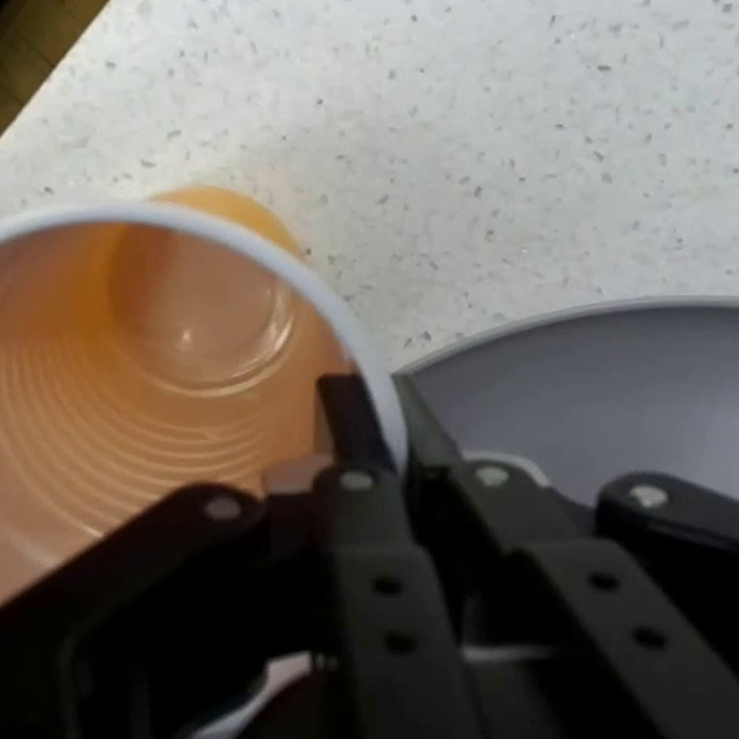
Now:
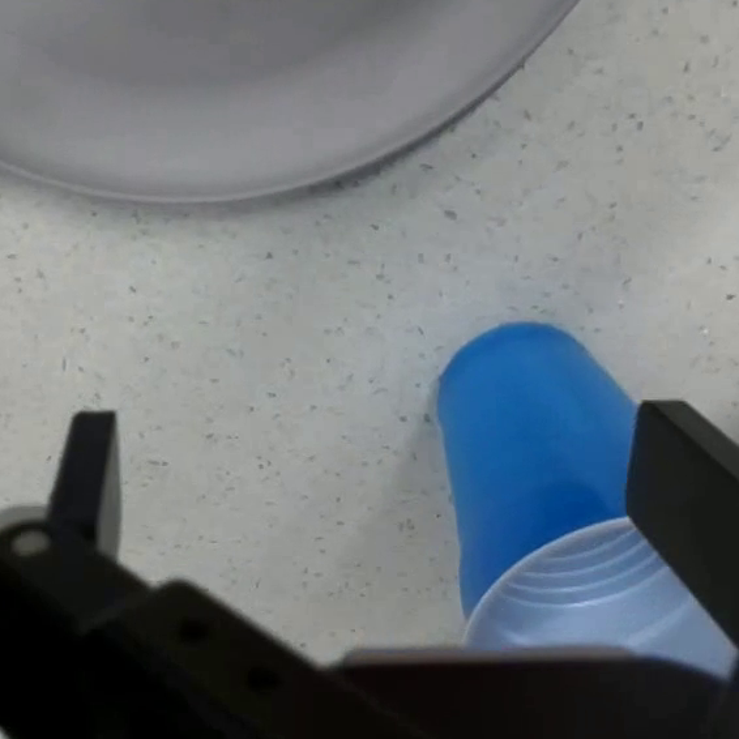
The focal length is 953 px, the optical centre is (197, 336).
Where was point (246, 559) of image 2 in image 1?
out of view
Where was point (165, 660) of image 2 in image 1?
on the gripper
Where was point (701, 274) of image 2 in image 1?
out of view
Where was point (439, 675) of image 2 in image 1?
on the gripper
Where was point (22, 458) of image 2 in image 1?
out of view
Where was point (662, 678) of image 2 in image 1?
on the gripper
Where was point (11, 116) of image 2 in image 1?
out of view
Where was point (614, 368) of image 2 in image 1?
out of view
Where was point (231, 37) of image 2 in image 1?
out of view
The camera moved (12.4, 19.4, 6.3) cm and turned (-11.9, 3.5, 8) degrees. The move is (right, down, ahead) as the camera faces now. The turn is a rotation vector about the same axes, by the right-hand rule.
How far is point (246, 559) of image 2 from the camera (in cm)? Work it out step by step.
Match in image 1: out of view, so can't triangulate
Depth ≈ 40.4 cm
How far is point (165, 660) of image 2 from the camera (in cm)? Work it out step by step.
Match in image 1: it moves with the camera, so can't triangulate
Depth ≈ 8.5 cm
